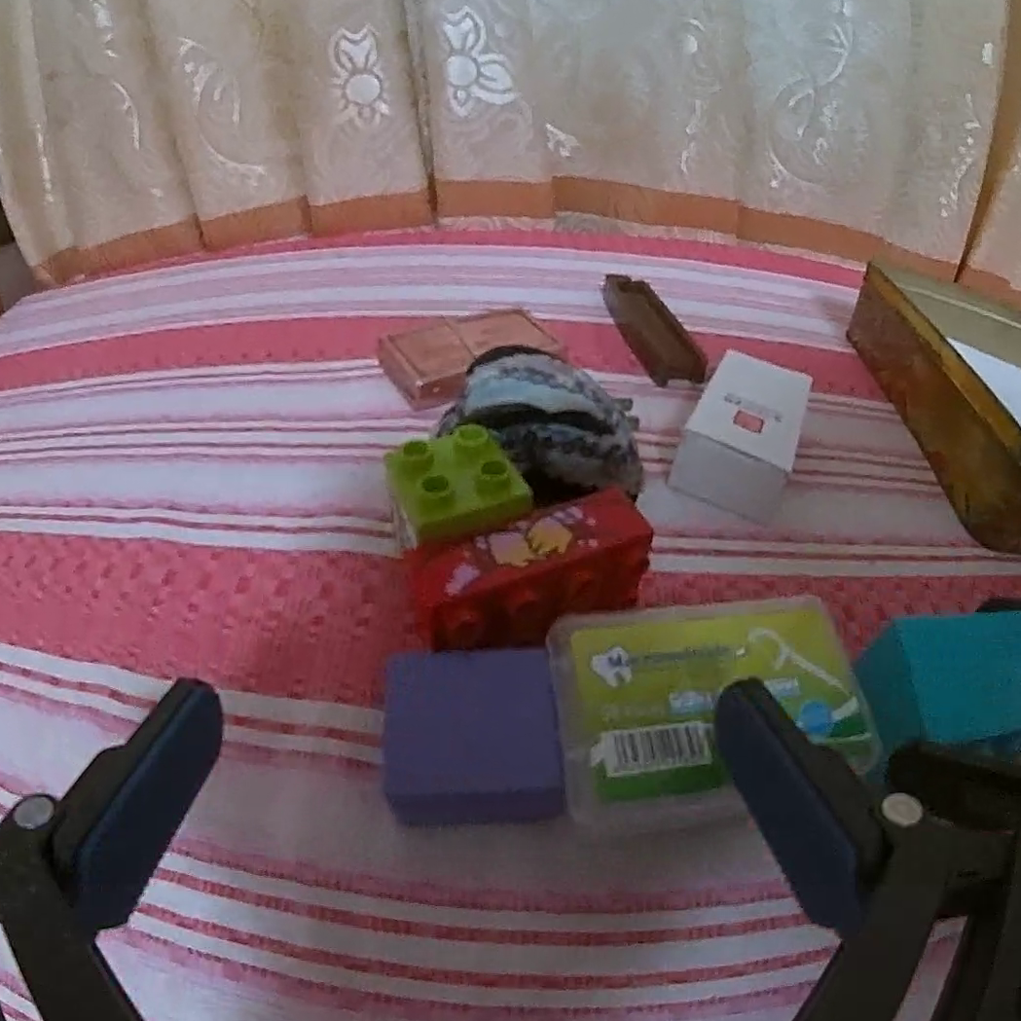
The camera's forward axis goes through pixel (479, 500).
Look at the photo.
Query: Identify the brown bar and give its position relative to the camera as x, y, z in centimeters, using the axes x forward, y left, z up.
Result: (27.5, -9.4, 9.3)
